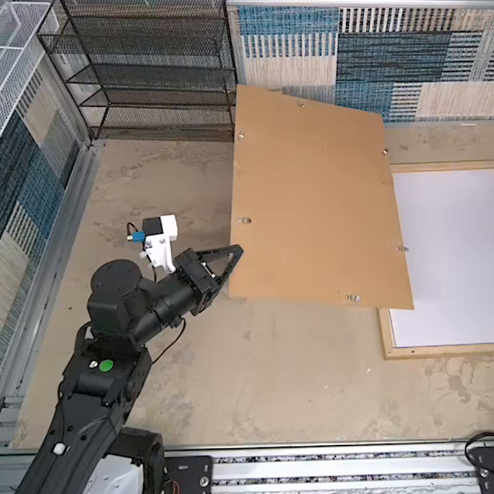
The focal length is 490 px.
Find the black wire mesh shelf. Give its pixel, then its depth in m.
(116, 50), 1.083 m
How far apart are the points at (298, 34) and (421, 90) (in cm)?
34.6
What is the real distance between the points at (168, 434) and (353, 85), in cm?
82.6
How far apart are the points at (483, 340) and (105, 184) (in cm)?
86.7
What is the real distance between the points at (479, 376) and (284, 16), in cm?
79.6
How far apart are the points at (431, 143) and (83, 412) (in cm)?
93.4
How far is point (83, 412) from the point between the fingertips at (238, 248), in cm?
29.2
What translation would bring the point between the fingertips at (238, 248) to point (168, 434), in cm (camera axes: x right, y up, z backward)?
-12.1, -31.1, -5.9
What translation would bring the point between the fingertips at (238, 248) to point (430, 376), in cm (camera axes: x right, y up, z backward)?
31.9, -24.0, -11.5
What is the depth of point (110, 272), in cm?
58.1
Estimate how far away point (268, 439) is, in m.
0.79
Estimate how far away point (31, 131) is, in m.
1.03
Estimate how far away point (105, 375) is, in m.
0.56
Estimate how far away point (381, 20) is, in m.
1.06
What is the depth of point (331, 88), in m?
1.19
